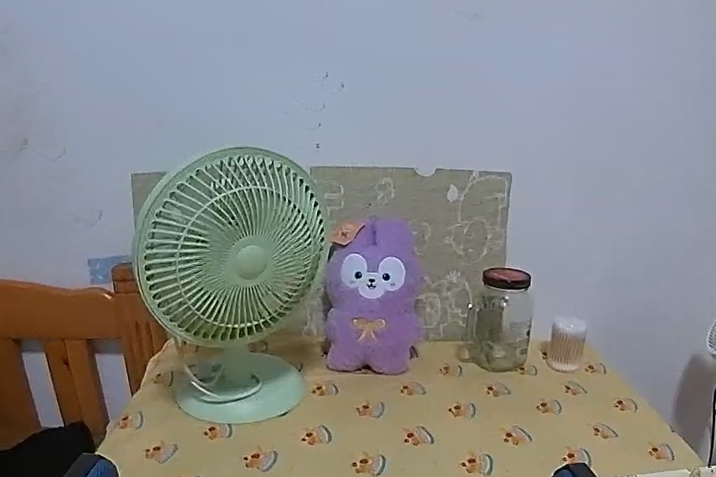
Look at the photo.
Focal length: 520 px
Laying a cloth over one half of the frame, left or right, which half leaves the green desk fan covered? left
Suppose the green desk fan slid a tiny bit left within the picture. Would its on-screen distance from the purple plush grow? yes
